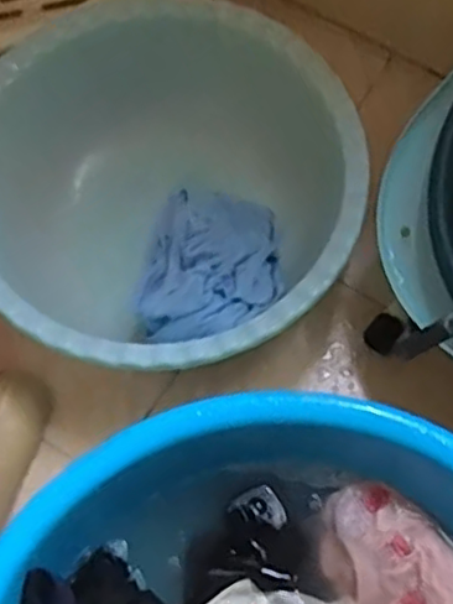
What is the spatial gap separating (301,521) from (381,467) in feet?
0.269

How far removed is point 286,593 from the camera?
61.7cm

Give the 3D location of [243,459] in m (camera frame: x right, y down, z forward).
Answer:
(0.014, 0.132, 0.658)

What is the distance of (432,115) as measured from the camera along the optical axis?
67.3cm

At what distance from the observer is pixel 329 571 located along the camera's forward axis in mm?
640

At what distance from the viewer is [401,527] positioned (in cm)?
62.8

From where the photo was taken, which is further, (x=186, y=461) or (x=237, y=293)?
(x=237, y=293)

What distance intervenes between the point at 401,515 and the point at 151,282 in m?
0.321

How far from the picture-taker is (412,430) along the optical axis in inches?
23.07

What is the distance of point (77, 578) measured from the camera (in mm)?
633

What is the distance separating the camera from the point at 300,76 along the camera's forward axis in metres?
0.791

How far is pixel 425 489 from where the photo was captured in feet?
2.089

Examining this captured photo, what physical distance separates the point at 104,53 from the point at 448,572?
57.8 centimetres

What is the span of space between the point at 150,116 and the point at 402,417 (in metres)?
0.419

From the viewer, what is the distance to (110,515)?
64.4 centimetres

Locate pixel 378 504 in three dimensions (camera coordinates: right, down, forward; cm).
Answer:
(12.5, 16.6, 63.9)

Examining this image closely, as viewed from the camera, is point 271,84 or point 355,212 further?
point 271,84

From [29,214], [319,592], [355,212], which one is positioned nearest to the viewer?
[319,592]

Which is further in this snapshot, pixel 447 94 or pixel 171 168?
pixel 171 168

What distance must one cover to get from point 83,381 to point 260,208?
0.844 feet

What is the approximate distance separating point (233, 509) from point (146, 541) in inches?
3.08

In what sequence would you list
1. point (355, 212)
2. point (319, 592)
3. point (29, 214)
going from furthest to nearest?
point (29, 214), point (355, 212), point (319, 592)

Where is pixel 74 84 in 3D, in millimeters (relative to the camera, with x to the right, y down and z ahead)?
(-148, -212, 816)
